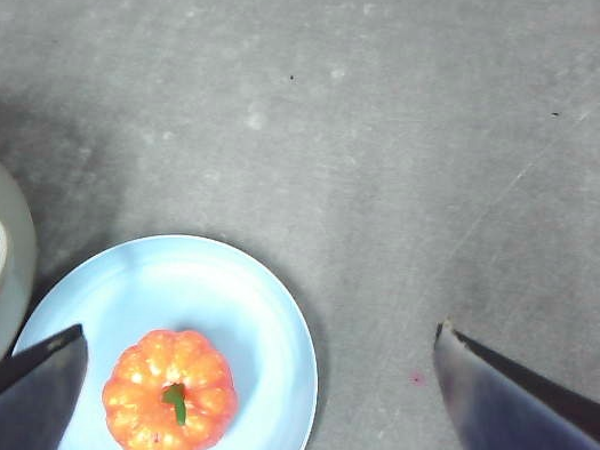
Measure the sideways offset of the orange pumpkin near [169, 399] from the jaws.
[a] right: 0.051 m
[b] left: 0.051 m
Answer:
b
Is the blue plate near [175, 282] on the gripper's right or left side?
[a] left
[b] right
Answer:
a
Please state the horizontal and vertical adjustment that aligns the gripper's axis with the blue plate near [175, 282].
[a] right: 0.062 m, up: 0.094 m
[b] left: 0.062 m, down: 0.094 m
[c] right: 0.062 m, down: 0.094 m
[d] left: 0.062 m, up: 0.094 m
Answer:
b
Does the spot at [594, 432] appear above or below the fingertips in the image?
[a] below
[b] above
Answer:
a
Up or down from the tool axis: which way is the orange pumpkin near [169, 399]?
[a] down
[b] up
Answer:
a
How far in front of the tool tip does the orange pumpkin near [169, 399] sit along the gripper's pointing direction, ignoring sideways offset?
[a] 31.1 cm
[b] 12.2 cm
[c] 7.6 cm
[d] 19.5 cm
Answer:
b
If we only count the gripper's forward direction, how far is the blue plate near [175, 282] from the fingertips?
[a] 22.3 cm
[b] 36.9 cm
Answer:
a
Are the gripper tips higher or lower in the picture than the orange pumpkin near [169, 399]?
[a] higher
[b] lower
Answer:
a
